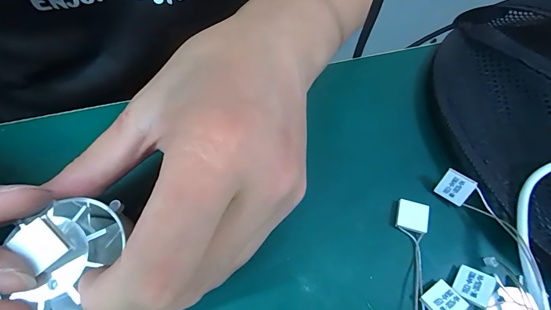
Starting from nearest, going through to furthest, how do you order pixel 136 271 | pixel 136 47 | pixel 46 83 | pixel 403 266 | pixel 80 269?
pixel 136 271 < pixel 80 269 < pixel 403 266 < pixel 136 47 < pixel 46 83

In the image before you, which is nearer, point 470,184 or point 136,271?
point 136,271

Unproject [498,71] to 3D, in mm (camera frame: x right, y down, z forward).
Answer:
(151, -56, 210)

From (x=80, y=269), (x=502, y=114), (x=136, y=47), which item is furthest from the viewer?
(x=136, y=47)

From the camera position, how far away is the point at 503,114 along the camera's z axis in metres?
0.194

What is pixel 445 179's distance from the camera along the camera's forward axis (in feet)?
0.561

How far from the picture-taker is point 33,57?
242mm

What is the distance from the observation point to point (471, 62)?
211mm

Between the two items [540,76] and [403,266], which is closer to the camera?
[403,266]

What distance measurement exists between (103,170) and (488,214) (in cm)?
19.0

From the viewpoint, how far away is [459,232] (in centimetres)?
16.9

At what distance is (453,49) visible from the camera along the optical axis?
215mm

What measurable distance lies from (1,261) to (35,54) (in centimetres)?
20.4

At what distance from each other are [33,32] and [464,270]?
0.311 m

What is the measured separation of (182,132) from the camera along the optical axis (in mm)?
98

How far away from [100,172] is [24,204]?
28 millimetres

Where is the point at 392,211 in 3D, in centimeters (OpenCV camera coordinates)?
(6.4, 3.1, 17.1)

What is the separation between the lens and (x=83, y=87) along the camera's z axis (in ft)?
0.905

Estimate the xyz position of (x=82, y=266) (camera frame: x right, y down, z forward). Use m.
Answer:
(-0.071, 0.041, 0.115)

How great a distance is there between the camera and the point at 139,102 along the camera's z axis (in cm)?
13.4

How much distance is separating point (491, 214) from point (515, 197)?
0.051 feet

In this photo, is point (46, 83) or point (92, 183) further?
point (46, 83)

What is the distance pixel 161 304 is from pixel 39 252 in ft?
0.183
